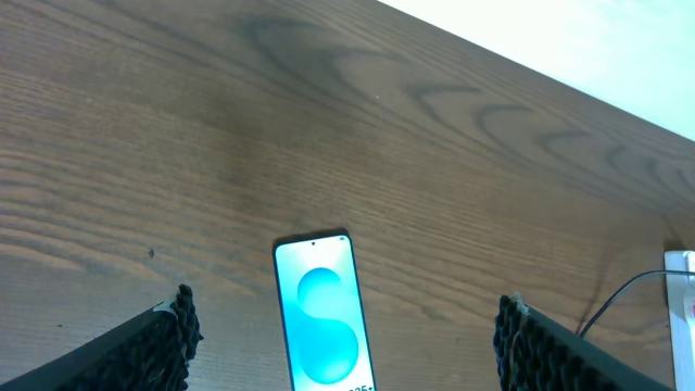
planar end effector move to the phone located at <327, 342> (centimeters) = left 2.0, then down 18.3
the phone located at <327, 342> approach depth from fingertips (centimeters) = 15.3
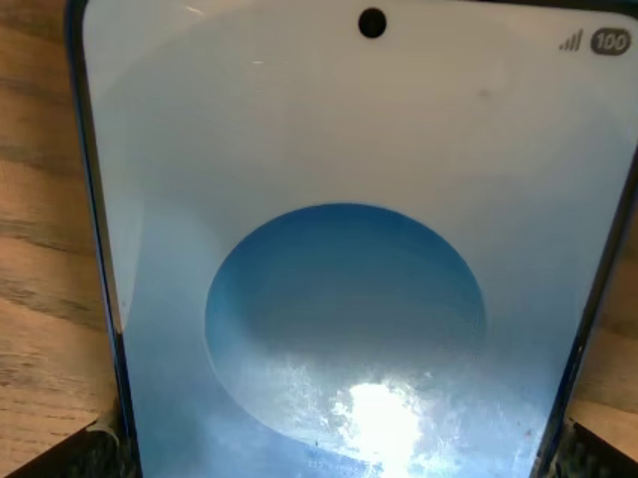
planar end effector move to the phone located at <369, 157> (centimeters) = right 0.5, then up 5.8
